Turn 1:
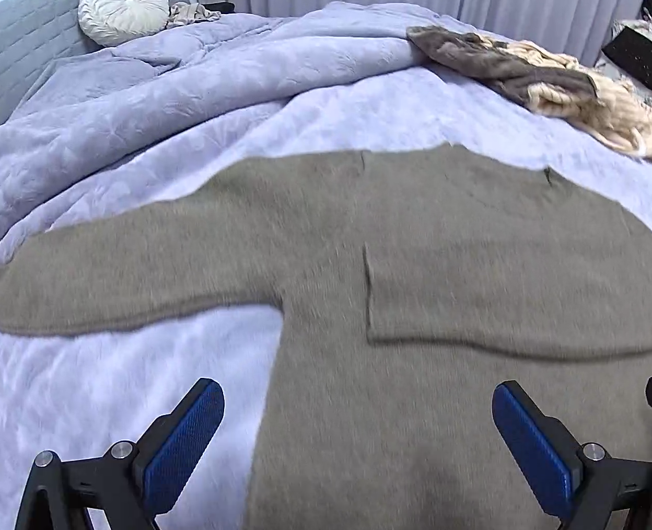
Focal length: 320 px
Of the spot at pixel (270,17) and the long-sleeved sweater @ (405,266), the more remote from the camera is the spot at pixel (270,17).
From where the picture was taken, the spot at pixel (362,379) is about 17.8cm away.
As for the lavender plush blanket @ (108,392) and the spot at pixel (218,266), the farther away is the spot at pixel (218,266).
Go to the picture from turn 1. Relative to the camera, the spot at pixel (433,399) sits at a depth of 16.9cm.
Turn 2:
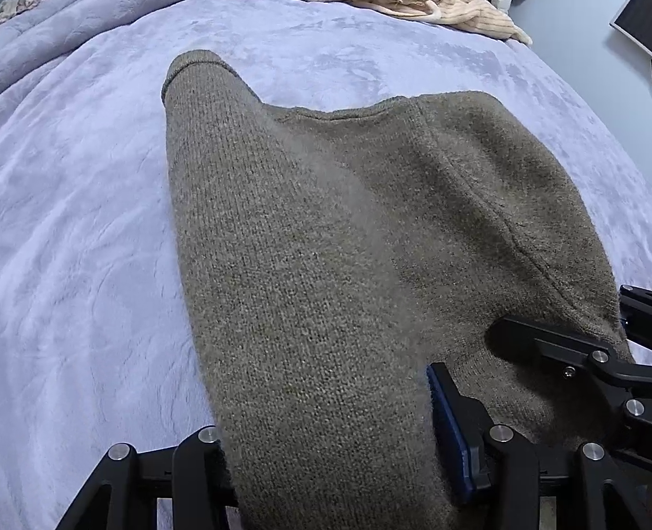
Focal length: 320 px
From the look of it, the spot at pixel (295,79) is 27.8cm from the camera.
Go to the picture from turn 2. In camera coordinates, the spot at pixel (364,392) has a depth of 6.5cm.
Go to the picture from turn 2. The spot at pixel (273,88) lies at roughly 26.3cm from the camera.
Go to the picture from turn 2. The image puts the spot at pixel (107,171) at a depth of 18.6cm.
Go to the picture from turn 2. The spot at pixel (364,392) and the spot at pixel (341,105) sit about 26.1cm from each other.
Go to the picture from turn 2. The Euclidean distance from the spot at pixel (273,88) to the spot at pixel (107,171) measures 16.1cm.
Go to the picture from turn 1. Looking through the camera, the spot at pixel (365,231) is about 24.6cm away.
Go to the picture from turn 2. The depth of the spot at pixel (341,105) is 26.3cm.
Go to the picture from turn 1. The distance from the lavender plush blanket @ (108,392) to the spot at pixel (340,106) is 39.4cm.
